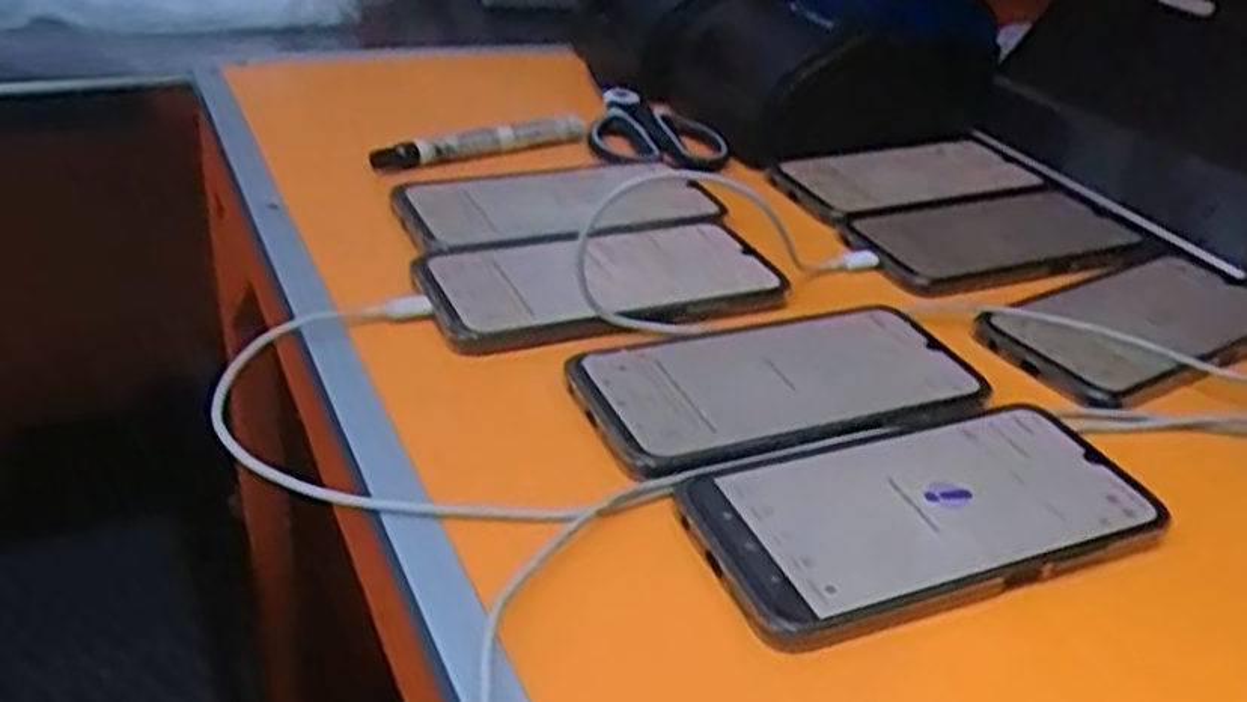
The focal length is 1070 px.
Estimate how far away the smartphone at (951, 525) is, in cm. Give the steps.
Edge pixels: (714, 572), (1131, 476)
True size across the line of sight ≈ 15.3 cm
Apparent size = √((1131 − 714)² + (572 − 476)²) = 428 px
Distance = focal length × true size ÷ apparent size = 1070 × 15.3 ÷ 428 = 38.2 cm
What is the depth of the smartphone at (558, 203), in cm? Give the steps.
Edge pixels: (400, 219), (703, 190)
True size across the line of sight ≈ 15.9 cm
Apparent size = √((703 − 400)² + (219 − 190)²) = 304 px
Distance = focal length × true size ÷ apparent size = 1070 × 15.9 ÷ 304 = 56.0 cm
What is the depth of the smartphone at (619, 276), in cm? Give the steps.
Edge pixels: (434, 319), (785, 278)
True size across the line of sight ≈ 16.7 cm
Apparent size = √((785 − 434)² + (319 − 278)²) = 353 px
Distance = focal length × true size ÷ apparent size = 1070 × 16.7 ÷ 353 = 50.6 cm
